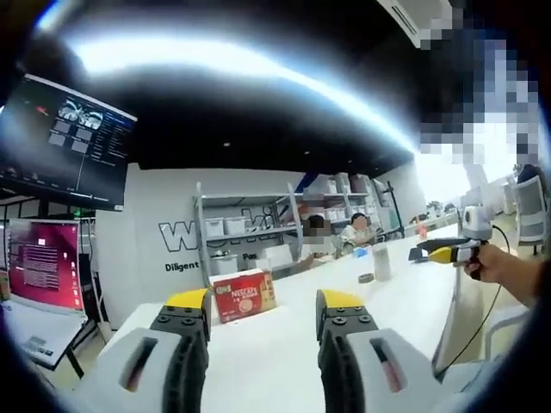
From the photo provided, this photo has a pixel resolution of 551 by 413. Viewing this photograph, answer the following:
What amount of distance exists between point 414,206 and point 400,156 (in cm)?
161.7

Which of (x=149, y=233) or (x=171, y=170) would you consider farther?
(x=171, y=170)

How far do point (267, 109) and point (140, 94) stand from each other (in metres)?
1.65

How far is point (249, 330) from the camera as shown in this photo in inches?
19.04

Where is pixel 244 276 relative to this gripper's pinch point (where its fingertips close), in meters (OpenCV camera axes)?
(-0.095, 0.208, 0.532)

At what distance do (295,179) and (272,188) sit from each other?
0.73m

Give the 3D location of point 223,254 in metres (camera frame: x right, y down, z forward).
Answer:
(-0.603, 0.590, 2.266)

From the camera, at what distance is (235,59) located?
46.86 inches

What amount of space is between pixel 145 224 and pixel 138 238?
254 millimetres

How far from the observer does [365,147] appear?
3624 mm

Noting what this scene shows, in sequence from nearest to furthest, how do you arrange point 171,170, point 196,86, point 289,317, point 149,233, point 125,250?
1. point 289,317
2. point 196,86
3. point 125,250
4. point 149,233
5. point 171,170

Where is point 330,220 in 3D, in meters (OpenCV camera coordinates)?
(1.152, 0.225, 3.337)

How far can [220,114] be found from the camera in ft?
6.83

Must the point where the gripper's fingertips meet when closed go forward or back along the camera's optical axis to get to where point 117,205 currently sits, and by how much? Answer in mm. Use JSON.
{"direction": "forward", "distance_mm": 271}

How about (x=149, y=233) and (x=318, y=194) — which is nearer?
(x=149, y=233)

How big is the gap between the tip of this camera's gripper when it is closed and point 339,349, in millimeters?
78

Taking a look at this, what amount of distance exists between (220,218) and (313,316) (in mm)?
2072

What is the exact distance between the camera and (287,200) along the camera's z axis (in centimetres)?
346.9

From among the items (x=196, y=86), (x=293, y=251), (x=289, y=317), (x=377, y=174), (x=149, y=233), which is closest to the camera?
(x=289, y=317)

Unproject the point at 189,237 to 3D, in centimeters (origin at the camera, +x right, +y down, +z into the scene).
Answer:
(-125.8, 44.3, 265.2)

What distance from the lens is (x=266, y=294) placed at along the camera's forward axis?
0.68 meters

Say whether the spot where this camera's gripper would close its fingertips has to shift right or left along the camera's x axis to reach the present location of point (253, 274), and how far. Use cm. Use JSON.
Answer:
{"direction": "left", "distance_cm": 6.1}

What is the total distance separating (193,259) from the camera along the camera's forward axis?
8.459ft

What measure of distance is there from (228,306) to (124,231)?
2.41 m

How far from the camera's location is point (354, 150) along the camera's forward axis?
3.69 meters

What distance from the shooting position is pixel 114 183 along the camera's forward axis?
393mm

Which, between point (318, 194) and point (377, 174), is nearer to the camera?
point (318, 194)
